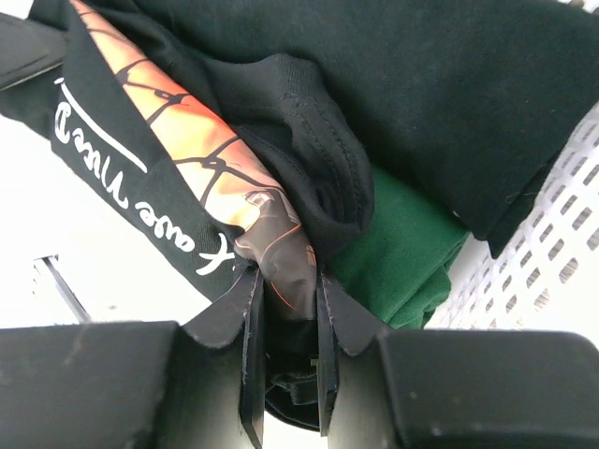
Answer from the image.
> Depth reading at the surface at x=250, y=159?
13.6 centimeters.
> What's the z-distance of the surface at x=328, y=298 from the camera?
9.9 centimeters.
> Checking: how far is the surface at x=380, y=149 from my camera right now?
14.0 centimeters.
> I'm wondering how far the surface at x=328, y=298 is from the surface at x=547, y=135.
7.9 centimeters.
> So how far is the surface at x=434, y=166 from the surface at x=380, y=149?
2.3 centimeters.
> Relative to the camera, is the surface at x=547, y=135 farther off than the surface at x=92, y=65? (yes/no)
No.
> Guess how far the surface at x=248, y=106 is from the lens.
15.6 centimeters.
